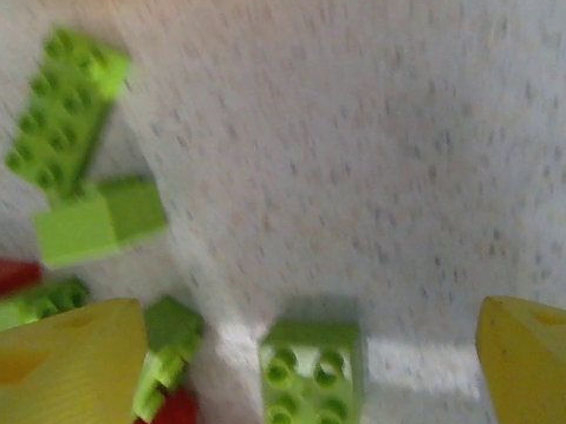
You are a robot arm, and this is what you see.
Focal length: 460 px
Input: How far forward, along the gripper's axis, is the flat green plate at pixel column 63, row 109 from the tips of the jaws, in centimeters? Tell me briefly.
Output: Approximately 9.5 centimeters.
Input: How far forward, along the gripper's axis, is the small green brick at pixel column 312, row 367 from the tips of the jaws, in centimeters? Tell me briefly.
Output: Approximately 3.4 centimeters.
Input: side-to-side offset of the flat green plate at pixel column 63, row 109 from fingertips
Answer in centimeters. Tell me briefly.
Output: About 9.3 centimeters to the left.
Input: How should the TCP move vertically in its camera image, up or down, to point straight at the small green brick at pixel column 312, row 367? Answer in a sentence.
Output: Go down.
